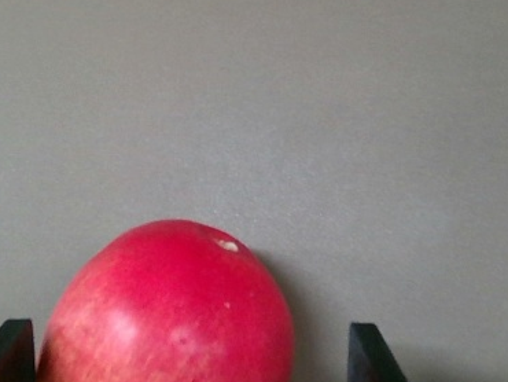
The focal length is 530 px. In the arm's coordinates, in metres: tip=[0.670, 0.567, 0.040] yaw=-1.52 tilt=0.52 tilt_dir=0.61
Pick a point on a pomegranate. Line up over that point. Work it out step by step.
Pomegranate: pixel (168, 346)
Spot straight below the gripper: (197, 334)
Error right in the image ≈ 0.003 m
Error up in the image ≈ -0.002 m
Image right, in the arm's axes = (cos(yaw), sin(yaw)) = (cos(-1.52), sin(-1.52)) = (0.051, -0.999)
Image up, in the arm's axes = (-sin(yaw), cos(yaw)) = (0.999, 0.051)
Move = error right * image right + error up * image up = 0.003 * (0.051, -0.999) + (-0.002) * (0.999, 0.051) = (-0.002, -0.003) m
New position = tip + move = (0.670, 0.567) + (-0.002, -0.003) = (0.668, 0.564) m
Length of the move = sqrt((-0.002)^2 + (-0.003)^2) = 0.004 m
Lined up already (within 0.02 m)? 0.004 < 0.02, so yes
